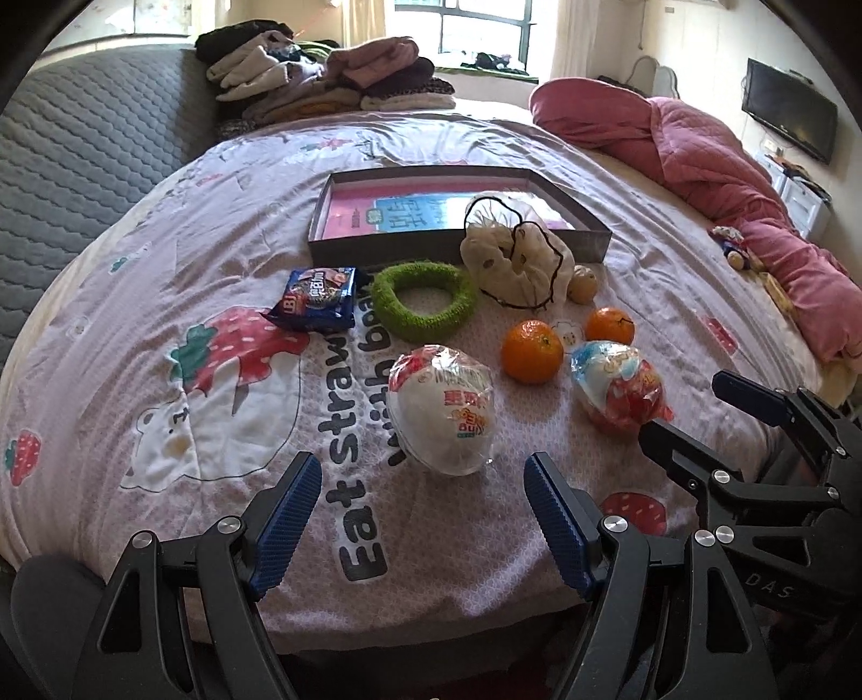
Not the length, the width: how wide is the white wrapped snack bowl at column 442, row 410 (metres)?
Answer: roughly 0.047 m
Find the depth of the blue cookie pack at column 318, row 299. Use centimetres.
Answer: roughly 21.4 cm
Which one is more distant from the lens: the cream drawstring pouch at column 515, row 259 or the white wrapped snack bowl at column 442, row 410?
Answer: the cream drawstring pouch
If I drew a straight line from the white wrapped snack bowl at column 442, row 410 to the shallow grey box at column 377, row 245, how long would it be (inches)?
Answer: roughly 7.2 in
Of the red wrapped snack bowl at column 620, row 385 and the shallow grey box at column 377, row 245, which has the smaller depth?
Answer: the red wrapped snack bowl
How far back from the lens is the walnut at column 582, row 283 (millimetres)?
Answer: roughly 244 mm
